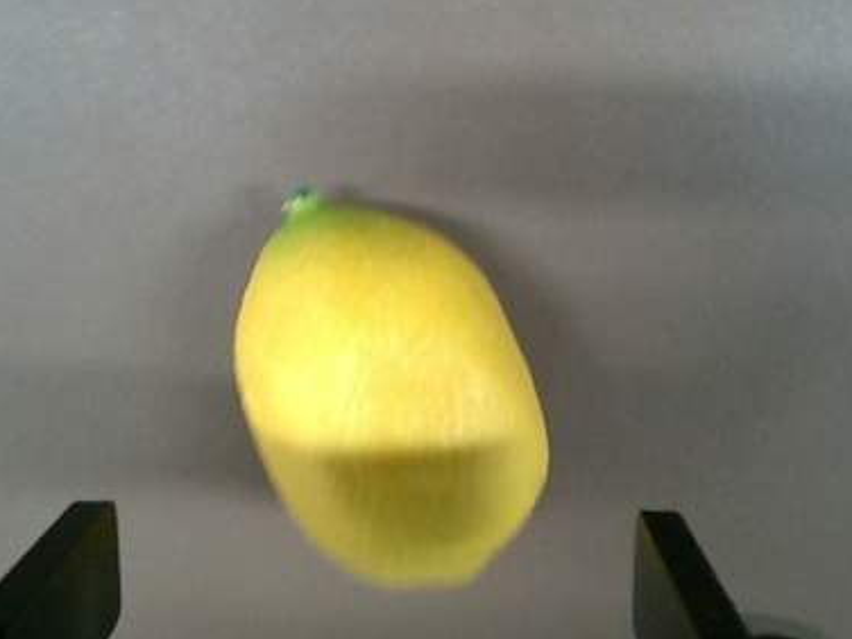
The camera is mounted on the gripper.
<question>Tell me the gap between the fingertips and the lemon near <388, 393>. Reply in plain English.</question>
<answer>Measured from the fingertips, the lemon near <388, 393> is 30 mm away.</answer>
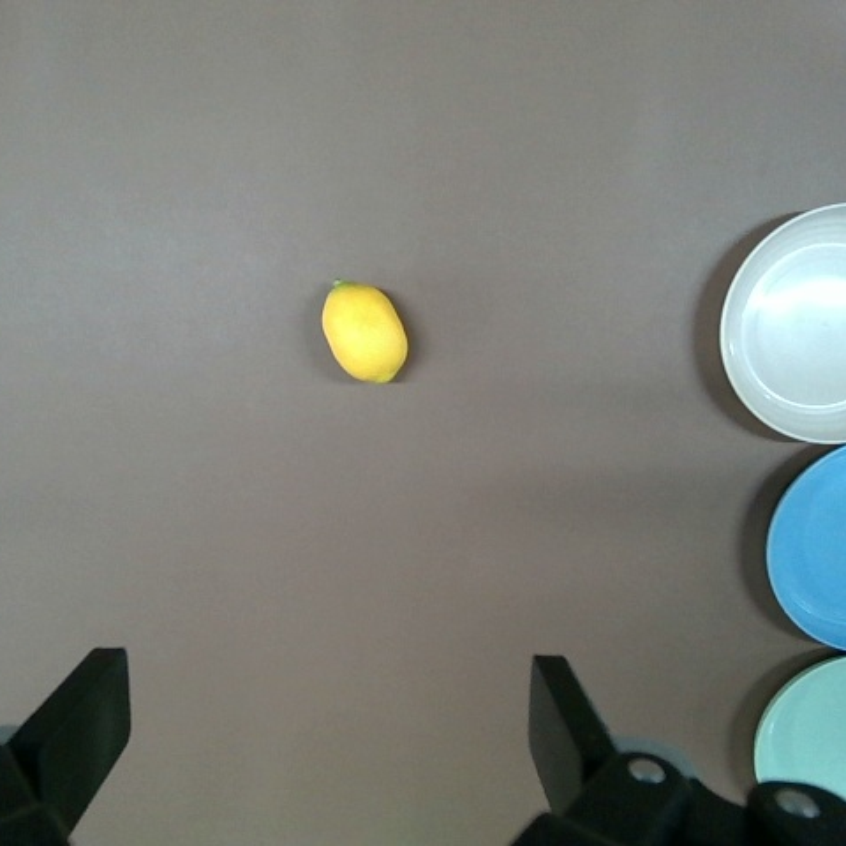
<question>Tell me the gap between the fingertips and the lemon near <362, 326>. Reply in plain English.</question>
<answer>Measured from the fingertips, the lemon near <362, 326> is 406 mm away.</answer>
